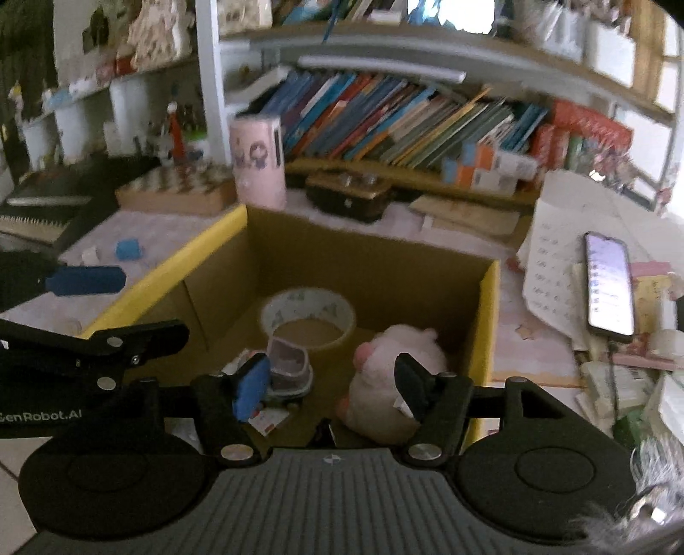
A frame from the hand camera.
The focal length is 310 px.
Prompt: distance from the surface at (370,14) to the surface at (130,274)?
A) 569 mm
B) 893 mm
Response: A) 569 mm

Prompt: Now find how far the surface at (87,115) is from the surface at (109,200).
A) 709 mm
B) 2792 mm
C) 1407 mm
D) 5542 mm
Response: A) 709 mm

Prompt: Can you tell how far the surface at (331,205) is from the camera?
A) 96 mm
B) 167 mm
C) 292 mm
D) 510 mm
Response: D) 510 mm

